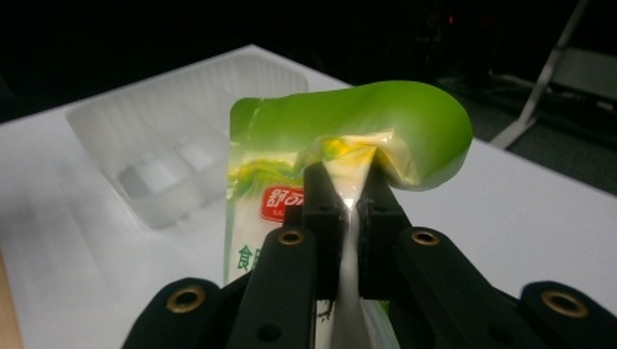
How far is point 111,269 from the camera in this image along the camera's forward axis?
28.9cm

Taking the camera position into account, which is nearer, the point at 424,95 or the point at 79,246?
the point at 424,95

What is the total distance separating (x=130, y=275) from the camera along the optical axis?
28.4 cm

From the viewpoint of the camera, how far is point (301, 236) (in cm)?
7.2

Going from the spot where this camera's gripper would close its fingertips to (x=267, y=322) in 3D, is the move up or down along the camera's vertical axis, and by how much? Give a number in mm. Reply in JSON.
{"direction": "down", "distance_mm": 17}

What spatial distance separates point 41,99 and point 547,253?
1.414 metres

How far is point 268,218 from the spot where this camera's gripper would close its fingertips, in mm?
29

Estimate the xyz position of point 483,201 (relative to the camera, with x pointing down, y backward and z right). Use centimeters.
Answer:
(3.0, -34.4, 19.2)

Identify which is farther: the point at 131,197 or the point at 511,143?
the point at 511,143

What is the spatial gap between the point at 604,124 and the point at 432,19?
3.385ft

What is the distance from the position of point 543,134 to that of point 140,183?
185.4 centimetres

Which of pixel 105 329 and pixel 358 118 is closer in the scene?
pixel 358 118

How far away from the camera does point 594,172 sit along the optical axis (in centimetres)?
136.7

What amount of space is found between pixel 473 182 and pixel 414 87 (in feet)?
0.984

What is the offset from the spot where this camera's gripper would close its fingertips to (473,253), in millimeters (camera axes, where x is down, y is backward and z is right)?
(68, -182, 146)

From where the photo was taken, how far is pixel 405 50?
160.8 cm

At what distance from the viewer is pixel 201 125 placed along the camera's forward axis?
393mm

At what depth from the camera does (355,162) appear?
0.098m

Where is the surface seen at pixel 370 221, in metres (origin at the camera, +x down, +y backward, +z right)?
(0.012, -0.077, 0.015)

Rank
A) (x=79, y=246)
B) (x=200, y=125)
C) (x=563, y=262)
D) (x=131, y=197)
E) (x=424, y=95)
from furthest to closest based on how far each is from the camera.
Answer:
(x=200, y=125) → (x=131, y=197) → (x=79, y=246) → (x=563, y=262) → (x=424, y=95)

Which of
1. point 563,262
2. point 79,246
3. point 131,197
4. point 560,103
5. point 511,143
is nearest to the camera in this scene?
point 563,262

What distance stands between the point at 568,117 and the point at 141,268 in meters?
2.096

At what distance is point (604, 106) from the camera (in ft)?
5.658

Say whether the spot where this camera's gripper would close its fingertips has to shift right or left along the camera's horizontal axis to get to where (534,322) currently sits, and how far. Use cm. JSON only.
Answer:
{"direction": "right", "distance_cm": 2.9}

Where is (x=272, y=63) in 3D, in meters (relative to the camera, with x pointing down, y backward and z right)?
(-0.143, -0.407, -0.045)

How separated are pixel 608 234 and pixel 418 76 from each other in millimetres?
1754

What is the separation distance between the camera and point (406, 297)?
0.070m
